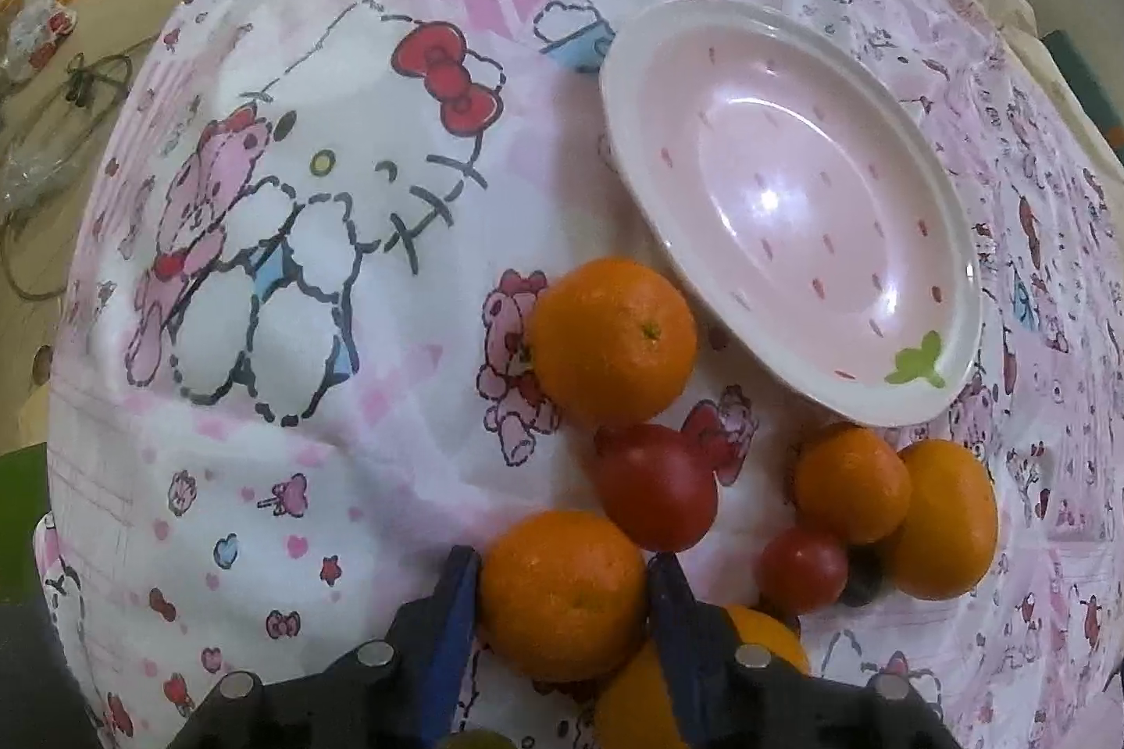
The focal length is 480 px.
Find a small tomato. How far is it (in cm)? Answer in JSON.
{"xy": [801, 567], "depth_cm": 13.2}
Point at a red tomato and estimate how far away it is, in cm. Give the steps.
Position in the image: (656, 485)
Opposite edges: (595, 488), (717, 488)
Size in the image = 717 - 595 = 122 px
Real size ≈ 3.3 cm
Depth = focal length × real size / size in the image = 480 × 3.3 / 122 = 13.0 cm
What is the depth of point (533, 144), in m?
0.125
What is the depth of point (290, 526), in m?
0.101
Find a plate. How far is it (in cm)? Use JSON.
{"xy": [943, 404], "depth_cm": 14.5}
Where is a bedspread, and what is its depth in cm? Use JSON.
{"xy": [262, 427], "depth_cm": 9.9}
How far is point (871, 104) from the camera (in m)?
0.161
